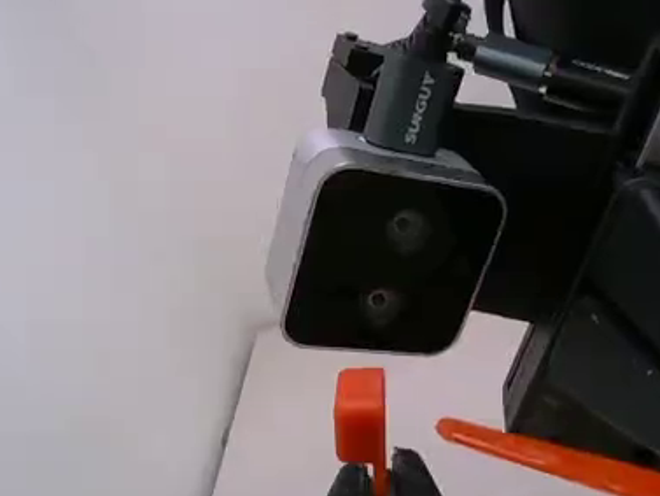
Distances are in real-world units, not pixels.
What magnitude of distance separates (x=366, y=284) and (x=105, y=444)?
582mm

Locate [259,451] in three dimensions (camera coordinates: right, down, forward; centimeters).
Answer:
(-8.0, 23.5, 79.8)

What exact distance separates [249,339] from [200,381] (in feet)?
0.63

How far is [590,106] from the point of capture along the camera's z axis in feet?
0.57

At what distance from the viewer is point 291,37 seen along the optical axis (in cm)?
89.4

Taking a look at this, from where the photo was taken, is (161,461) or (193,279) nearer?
(161,461)

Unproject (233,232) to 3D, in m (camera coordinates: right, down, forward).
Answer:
(-0.139, -0.023, 1.013)

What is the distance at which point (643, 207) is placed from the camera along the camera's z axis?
0.12m

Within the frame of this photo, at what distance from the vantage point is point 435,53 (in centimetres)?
13.8

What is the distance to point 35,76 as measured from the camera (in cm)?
79.3

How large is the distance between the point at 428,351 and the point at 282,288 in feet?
0.12

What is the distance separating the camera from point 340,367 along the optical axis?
884 millimetres

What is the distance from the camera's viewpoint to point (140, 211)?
0.90 metres

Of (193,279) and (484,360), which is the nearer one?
(484,360)

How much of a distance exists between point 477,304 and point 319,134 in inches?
2.24

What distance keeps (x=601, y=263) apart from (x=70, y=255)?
2.196 feet

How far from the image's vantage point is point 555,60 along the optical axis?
0.18 m

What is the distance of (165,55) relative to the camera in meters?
0.91

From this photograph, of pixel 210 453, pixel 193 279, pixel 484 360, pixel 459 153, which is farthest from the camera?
pixel 193 279

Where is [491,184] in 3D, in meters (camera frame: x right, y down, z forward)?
(0.034, -0.013, 0.142)

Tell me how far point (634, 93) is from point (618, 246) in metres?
0.04

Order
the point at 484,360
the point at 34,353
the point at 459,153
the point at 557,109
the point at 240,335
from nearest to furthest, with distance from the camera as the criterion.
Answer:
the point at 459,153 → the point at 557,109 → the point at 34,353 → the point at 484,360 → the point at 240,335
